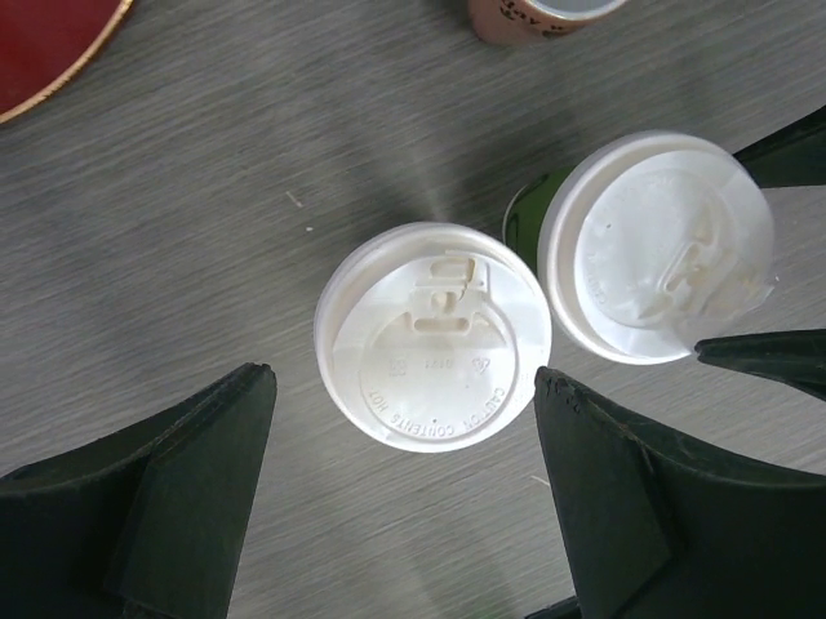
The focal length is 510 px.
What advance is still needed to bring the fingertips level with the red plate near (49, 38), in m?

0.174 meters

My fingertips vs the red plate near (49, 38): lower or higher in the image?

Lower

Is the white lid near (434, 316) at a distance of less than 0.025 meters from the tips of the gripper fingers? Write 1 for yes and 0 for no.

0

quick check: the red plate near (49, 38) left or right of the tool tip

Left

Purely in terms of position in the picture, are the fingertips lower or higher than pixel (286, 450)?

Higher

